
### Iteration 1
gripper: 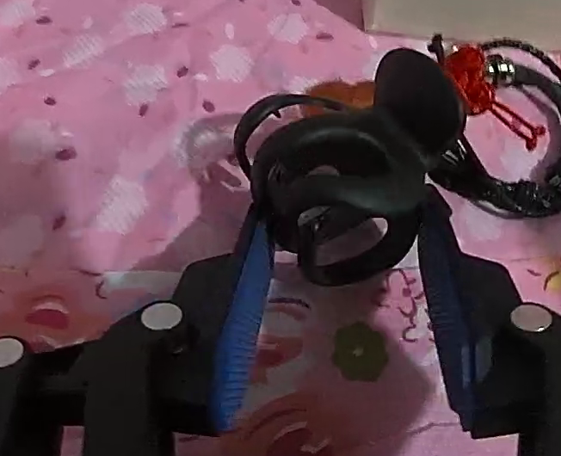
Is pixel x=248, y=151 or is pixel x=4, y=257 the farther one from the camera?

Pixel x=248, y=151.

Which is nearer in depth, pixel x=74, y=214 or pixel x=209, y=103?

Pixel x=74, y=214.


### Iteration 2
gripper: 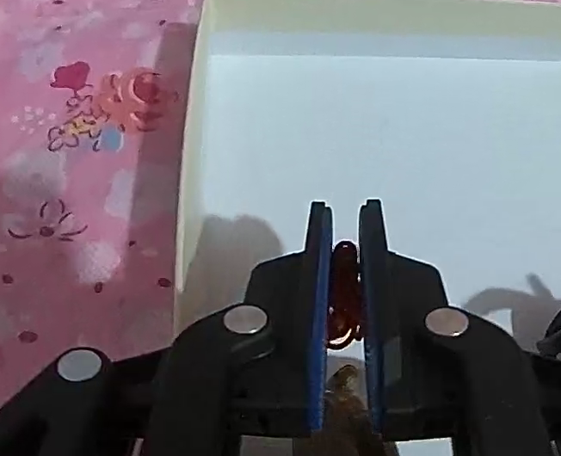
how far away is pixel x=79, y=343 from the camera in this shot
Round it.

About 15 centimeters.

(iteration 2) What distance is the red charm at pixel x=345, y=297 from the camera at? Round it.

About 12 centimeters.

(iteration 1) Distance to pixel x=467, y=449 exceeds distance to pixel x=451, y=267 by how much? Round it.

About 2 centimeters.

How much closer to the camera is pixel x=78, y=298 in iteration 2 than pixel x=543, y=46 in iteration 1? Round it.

3 centimeters.

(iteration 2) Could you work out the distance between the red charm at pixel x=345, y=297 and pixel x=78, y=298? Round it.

About 9 centimeters.

